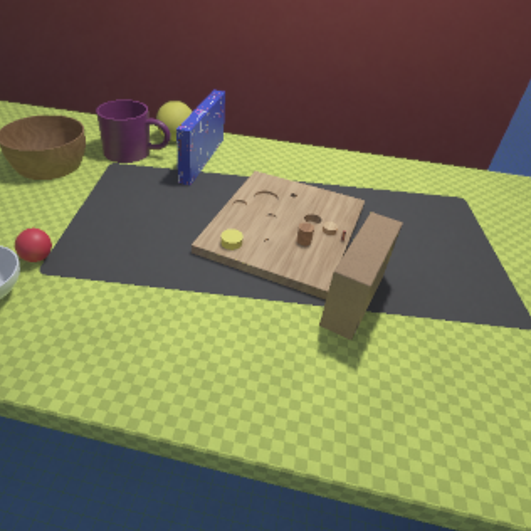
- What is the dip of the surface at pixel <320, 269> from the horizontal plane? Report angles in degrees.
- 0°.
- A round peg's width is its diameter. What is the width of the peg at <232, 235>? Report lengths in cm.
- 2.7 centimeters.
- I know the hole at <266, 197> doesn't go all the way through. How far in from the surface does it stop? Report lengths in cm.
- 0.5 centimeters.
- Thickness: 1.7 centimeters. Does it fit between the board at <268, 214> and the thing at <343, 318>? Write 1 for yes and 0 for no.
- 0
